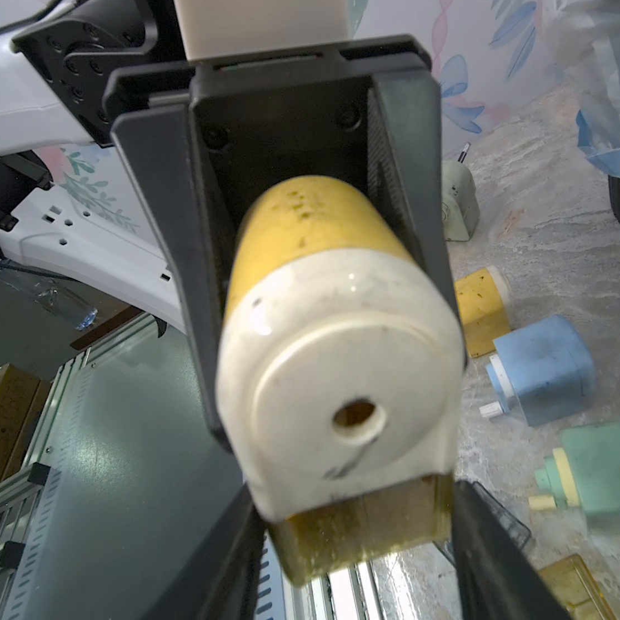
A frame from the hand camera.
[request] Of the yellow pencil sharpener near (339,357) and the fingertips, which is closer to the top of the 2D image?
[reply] the yellow pencil sharpener near (339,357)
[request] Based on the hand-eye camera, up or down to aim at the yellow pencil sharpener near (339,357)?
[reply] up
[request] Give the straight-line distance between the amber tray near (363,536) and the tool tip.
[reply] approx. 0.7cm
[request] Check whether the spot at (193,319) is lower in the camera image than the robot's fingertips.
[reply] no
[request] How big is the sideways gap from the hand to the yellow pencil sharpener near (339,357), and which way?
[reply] left by 0.5cm
